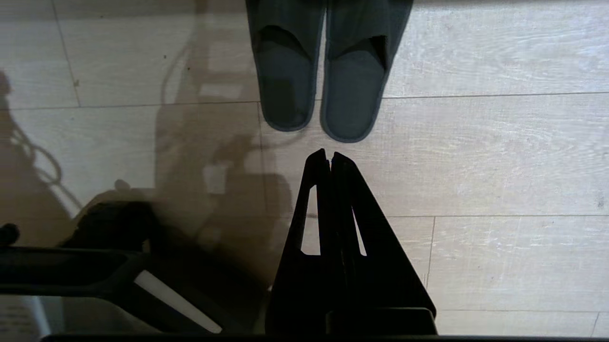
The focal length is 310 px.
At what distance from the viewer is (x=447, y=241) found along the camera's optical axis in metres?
0.523

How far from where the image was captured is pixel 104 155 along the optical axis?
50.5 centimetres

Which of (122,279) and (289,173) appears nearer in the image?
(122,279)

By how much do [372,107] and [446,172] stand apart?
162 mm

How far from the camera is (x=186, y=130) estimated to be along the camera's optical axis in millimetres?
484

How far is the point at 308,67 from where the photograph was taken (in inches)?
16.83

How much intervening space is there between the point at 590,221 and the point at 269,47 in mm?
580

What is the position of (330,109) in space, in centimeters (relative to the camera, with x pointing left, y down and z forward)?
(-3.6, -9.0, 44.5)

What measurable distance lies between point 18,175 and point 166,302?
422 mm

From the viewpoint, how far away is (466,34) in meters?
0.415

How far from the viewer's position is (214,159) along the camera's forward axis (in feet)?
1.629

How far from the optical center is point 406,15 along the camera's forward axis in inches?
15.75

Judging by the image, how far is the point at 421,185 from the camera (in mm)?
492

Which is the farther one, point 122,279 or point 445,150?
point 445,150

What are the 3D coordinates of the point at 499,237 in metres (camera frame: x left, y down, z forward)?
(-0.328, 0.113, 0.516)

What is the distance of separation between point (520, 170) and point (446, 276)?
219 millimetres

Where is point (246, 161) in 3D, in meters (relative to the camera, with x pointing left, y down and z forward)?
(0.096, -0.017, 0.495)

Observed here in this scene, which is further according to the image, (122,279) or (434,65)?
(434,65)

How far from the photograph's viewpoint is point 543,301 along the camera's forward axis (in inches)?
21.78

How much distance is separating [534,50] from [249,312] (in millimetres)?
556

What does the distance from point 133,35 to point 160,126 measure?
5.28 inches
